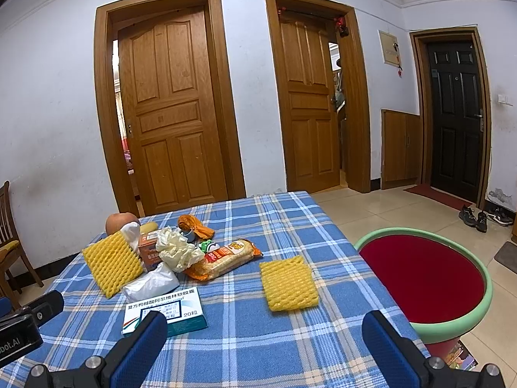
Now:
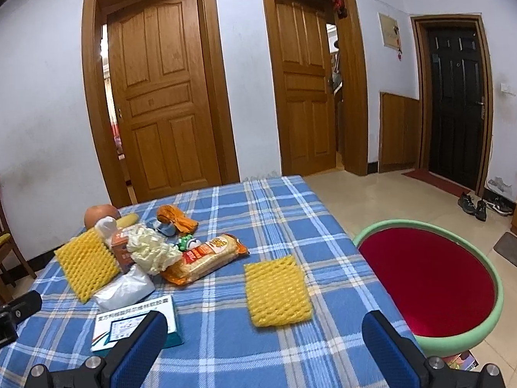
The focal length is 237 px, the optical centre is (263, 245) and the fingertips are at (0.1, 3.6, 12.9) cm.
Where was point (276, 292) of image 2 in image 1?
[288, 283]
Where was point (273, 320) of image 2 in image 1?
[286, 304]
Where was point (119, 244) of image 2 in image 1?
[147, 244]
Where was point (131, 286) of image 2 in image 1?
[159, 281]
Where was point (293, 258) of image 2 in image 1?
[301, 258]
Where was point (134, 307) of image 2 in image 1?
[162, 297]
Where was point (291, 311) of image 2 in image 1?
[301, 297]
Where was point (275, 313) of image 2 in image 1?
[287, 298]
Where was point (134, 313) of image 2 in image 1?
[163, 302]
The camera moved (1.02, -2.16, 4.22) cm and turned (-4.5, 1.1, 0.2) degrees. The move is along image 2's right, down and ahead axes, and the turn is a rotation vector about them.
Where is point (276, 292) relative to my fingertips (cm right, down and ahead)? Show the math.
Same point in image 1: (288, 283)
Lens distortion: small
Corrected for the turn = (288, 283) rotated by (4.5, -1.1, -0.2) degrees = (283, 264)
Parallax in y = 264 - 292 = -28 px
Pixels from centre = 264 - 245 = 19 px
Depth = (focal length * move down - pixels from centre * move ahead) / parallax = (237 * (-2.16) - 19 * 4.22) / (-28) = (-511.92 - 80.18) / (-28) = -592.1 / (-28) = 21.1 cm
Right of the camera = (x - centre x) * depth / focal length = (276 - 263) * 21.1 / 237 = 1.2 cm
Down from the camera = (y - centre y) * depth / focal length = (292 - 245) * 21.1 / 237 = 4.2 cm
Offset = (right, down, depth) - fingertips = (1.2, 4.2, 21.1) - (0.1, 3.6, 12.9) = (1.1, 0.6, 8.2) cm
If I closed now, would that point be between the fingertips? no
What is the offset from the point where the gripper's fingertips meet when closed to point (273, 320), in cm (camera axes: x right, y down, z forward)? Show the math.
Same point in image 1: (286, 304)
Lens distortion: small
Corrected for the turn = (286, 304) rotated by (4.5, -1.1, -0.2) degrees = (281, 284)
Parallax in y = 284 - 320 = -36 px
Pixels from centre = 284 - 245 = 39 px
Depth = (focal length * move down - pixels from centre * move ahead) / parallax = (237 * (-2.16) - 39 * 4.22) / (-36) = (-511.92 - 164.58) / (-36) = -676.5 / (-36) = 18.8 cm
Right of the camera: about 0.8 cm
Down from the camera: about 6.2 cm
Offset = (right, down, depth) - fingertips = (0.8, 6.2, 18.8) - (0.1, 3.6, 12.9) = (0.7, 2.6, 5.9) cm
If I closed now, would that point be between the fingertips? no
